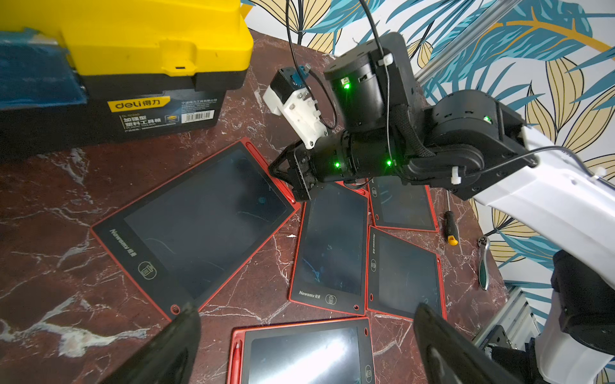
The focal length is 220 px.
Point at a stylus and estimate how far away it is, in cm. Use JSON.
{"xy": [235, 365], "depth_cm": 25.3}
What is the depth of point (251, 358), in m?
0.26
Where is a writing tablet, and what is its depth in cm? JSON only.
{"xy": [182, 237], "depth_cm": 26.8}
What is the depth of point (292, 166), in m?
0.26
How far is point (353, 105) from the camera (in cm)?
20.1
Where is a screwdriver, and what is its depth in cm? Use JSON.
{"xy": [451, 231], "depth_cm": 54.6}
